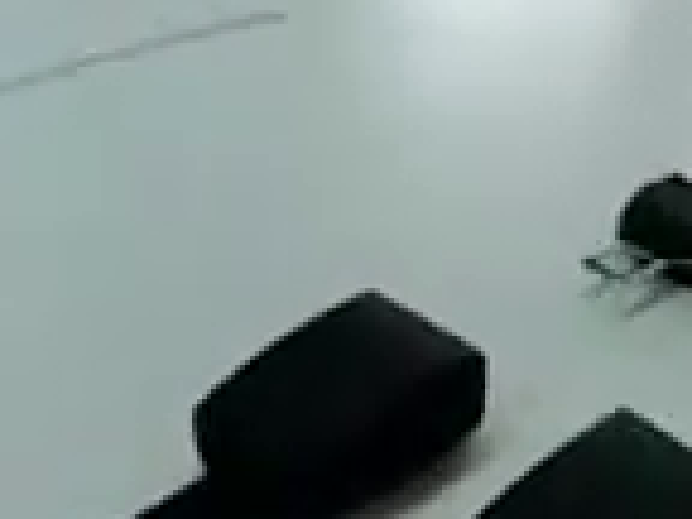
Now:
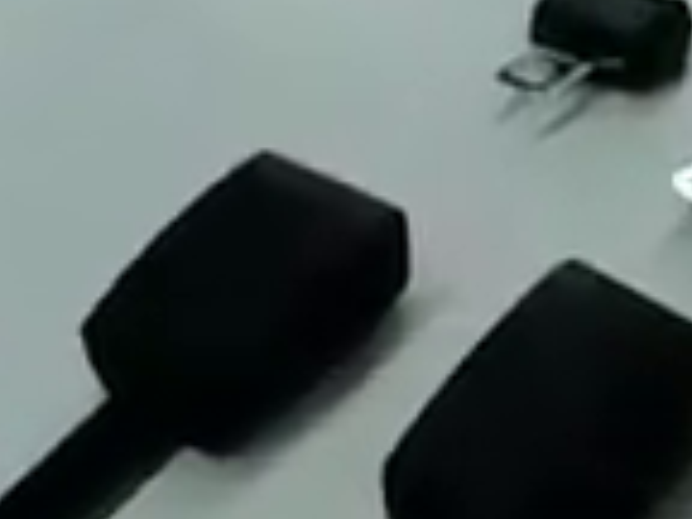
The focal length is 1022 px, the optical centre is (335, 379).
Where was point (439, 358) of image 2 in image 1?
[500, 476]
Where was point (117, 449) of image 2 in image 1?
[206, 518]
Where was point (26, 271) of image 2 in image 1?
[147, 364]
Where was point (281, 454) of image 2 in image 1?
out of view
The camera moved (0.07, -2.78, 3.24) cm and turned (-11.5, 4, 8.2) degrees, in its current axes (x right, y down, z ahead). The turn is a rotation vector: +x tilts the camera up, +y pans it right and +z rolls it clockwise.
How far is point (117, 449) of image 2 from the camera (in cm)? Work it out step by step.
In image 1: (206, 518)
Lens distortion: small
With the camera's turn undone = (206, 518) rotated by (11.5, -4, -8.2) degrees = (141, 335)
Disparity in y = 335 - 449 = -114 px
Pixels from centre = 335 - 379 = -44 px
Depth = (focal length * move down - pixels from centre * move ahead) / disparity = (1022 * (-2.78) - (-44) * 3.24) / (-114) = (-2841.16 - (-142.56)) / (-114) = -2698.6 / (-114) = 23.7 cm
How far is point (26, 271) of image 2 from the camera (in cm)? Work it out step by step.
In image 1: (147, 364)
Lens distortion: too large to triangulate
Estimated depth ~ 27.9 cm
